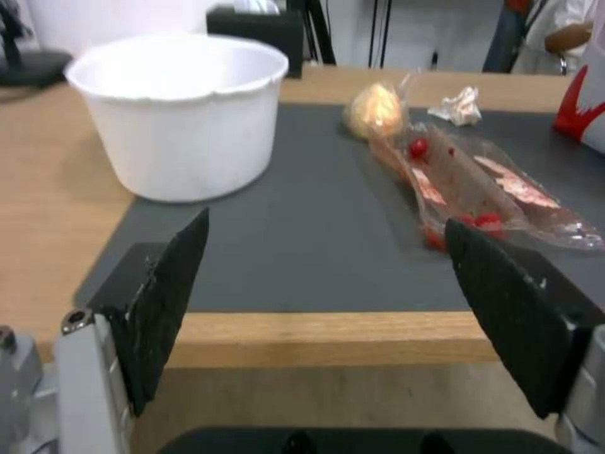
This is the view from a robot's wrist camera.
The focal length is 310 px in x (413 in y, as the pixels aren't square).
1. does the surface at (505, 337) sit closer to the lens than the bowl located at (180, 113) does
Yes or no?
yes
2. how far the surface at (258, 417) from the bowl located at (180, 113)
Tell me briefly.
36.6 inches or so.
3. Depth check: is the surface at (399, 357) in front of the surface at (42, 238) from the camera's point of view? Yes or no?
yes
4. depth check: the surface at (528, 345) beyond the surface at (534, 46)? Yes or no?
no
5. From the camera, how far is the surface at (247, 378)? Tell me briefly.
Roughly 43.3 inches from the viewpoint.
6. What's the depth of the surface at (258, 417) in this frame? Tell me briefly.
40.0 inches.
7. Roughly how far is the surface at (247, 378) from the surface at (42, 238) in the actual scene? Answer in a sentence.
I'd say 36.0 inches.
